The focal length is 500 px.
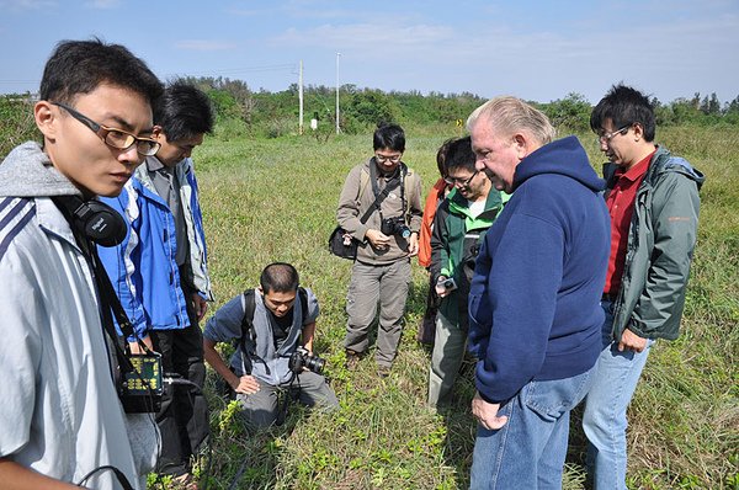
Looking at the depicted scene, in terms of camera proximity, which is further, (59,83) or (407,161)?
(407,161)

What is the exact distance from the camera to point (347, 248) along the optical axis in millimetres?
3908

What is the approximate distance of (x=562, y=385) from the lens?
1733mm

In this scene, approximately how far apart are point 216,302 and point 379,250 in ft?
5.64

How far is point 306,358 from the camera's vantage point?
312 cm

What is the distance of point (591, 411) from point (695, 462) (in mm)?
895

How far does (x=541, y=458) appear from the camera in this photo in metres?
1.88

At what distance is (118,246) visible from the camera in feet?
6.64

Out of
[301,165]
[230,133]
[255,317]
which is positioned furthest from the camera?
[230,133]

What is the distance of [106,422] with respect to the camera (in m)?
1.01

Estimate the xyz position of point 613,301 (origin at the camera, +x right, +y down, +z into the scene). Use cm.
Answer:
(123, 28, 249)

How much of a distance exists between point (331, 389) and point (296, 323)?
0.60 m

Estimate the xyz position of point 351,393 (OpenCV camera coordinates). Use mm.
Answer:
(-124, 1030, 3438)

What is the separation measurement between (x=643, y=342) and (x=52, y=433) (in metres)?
2.29

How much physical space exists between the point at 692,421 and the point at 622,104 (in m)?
1.96

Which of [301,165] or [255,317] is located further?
[301,165]

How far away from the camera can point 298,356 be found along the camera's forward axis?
3.10 m

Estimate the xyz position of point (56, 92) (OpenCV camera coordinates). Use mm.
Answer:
(-673, -326, 1062)

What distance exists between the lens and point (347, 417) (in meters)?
3.11

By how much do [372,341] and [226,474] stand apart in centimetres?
178

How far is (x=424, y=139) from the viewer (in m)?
22.6

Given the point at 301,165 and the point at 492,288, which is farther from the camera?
the point at 301,165

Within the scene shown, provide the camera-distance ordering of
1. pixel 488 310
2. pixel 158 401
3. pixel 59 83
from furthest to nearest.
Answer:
pixel 488 310, pixel 158 401, pixel 59 83
